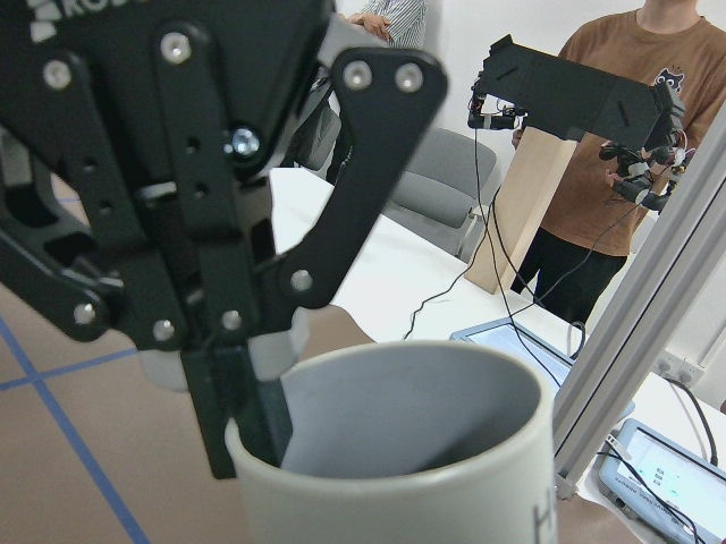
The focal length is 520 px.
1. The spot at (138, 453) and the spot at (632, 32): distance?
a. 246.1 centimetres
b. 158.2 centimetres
b. 158.2 centimetres
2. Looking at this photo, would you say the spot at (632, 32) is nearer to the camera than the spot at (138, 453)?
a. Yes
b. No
b. No
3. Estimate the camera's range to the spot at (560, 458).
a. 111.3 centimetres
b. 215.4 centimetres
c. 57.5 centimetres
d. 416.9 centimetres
c. 57.5 centimetres
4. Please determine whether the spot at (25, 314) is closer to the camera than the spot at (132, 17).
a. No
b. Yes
a. No
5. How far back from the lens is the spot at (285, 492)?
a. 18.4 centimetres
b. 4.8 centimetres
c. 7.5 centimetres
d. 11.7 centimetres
d. 11.7 centimetres
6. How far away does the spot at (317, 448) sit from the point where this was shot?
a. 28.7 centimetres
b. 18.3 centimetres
b. 18.3 centimetres
